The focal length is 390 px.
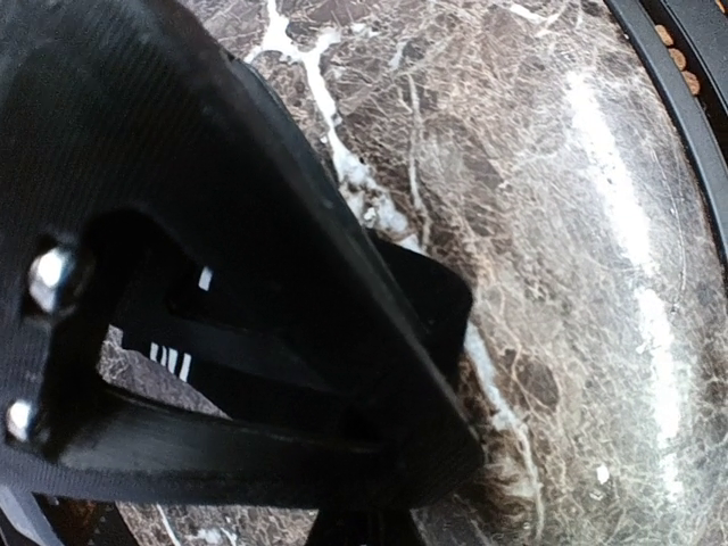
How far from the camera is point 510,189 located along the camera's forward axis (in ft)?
0.31

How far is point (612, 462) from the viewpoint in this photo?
0.08 m

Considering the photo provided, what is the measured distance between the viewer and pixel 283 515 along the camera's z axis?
0.396 ft

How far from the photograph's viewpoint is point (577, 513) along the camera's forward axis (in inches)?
3.13

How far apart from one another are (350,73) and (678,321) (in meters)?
0.12

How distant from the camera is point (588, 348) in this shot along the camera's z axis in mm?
83

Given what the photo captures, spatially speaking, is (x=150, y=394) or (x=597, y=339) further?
(x=150, y=394)

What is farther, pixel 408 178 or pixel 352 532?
pixel 408 178

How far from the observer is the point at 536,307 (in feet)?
0.30

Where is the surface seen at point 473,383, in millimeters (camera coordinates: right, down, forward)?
(31, 28, 96)

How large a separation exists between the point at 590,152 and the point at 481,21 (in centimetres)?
5.4

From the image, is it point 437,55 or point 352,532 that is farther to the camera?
point 437,55

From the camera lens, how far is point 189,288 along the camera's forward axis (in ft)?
0.26

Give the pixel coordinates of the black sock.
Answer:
[438,302]

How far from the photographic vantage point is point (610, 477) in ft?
0.25

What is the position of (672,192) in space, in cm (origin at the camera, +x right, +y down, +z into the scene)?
(8.1, -2.1, 7.5)

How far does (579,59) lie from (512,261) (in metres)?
0.06

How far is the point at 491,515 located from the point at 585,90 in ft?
0.39
